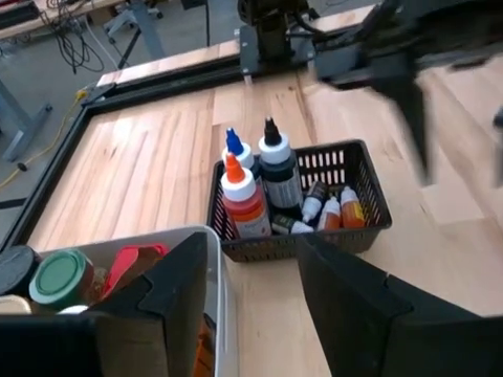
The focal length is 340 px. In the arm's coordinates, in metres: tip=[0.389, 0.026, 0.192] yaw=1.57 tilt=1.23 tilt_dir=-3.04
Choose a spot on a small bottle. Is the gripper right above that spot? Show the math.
Small bottle: at (245, 205)
Spot straight below the gripper: below the image
Gap right in the image ≈ -0.022 m
Gap up in the image ≈ 0.139 m
Image right, in the arm's axes = (cos(yaw), sin(yaw)) = (cos(1.57), sin(1.57)) = (0.001, 1.000)
Image up, in the arm's axes = (-sin(yaw), cos(yaw)) = (-1.000, 0.001)
Move = gap right · image right + gap up · image up = -0.022 · (0.001, 1.000) + 0.139 · (-1.000, 0.001) = (-0.139, -0.022) m
Target = tip + move = (0.389, 0.026) + (-0.139, -0.022) = (0.250, 0.004) m
Length of the move = √((-0.139)² + (-0.022)²) = 0.141 m
Lined up (within 0.02 m)? 0.141 ≥ 0.02, so no
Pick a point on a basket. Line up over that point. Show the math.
Basket: at (336, 163)
Spot straight below the gripper: below the image
Gap right in the image ≈ 0.070 m
Gap up in the image ≈ 0.215 m
Image right, in the arm's axes = (cos(yaw), sin(yaw)) = (cos(1.57), sin(1.57)) = (0.001, 1.000)
Image up, in the arm's axes = (-sin(yaw), cos(yaw)) = (-1.000, 0.001)
Move = gap right · image right + gap up · image up = 0.070 · (0.001, 1.000) + 0.215 · (-1.000, 0.001) = (-0.215, 0.070) m
Target = tip + move = (0.389, 0.026) + (-0.215, 0.070) = (0.174, 0.096) m
Length of the move = √((-0.215)² + 0.070²) = 0.226 m
Lined up before moving (within 0.02 m)? 0.226 ≥ 0.02, so no
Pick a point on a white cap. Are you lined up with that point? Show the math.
White cap: at (276, 153)
Spot straight below the gripper: below the image
Gap right in the image ≈ 0.011 m
Gap up in the image ≈ 0.176 m
Image right, in the arm's axes = (cos(yaw), sin(yaw)) = (cos(1.57), sin(1.57)) = (0.001, 1.000)
Image up, in the arm's axes = (-sin(yaw), cos(yaw)) = (-1.000, 0.001)
Move = gap right · image right + gap up · image up = 0.011 · (0.001, 1.000) + 0.176 · (-1.000, 0.001) = (-0.176, 0.011) m
Target = tip + move = (0.389, 0.026) + (-0.176, 0.011) = (0.213, 0.037) m
Length of the move = √((-0.176)² + 0.011²) = 0.176 m
Lined up (within 0.02 m)? 0.176 ≥ 0.02, so no
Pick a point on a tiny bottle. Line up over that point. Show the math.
Tiny bottle: at (329, 220)
Spot straight below the gripper: below the image
Gap right in the image ≈ 0.047 m
Gap up in the image ≈ 0.153 m
Image right, in the arm's axes = (cos(yaw), sin(yaw)) = (cos(1.57), sin(1.57)) = (0.001, 1.000)
Image up, in the arm's axes = (-sin(yaw), cos(yaw)) = (-1.000, 0.001)
Move = gap right · image right + gap up · image up = 0.047 · (0.001, 1.000) + 0.153 · (-1.000, 0.001) = (-0.153, 0.047) m
Target = tip + move = (0.389, 0.026) + (-0.153, 0.047) = (0.236, 0.073) m
Length of the move = √((-0.153)² + 0.047²) = 0.160 m
Lined up before moving (within 0.02 m)? 0.160 ≥ 0.02, so no
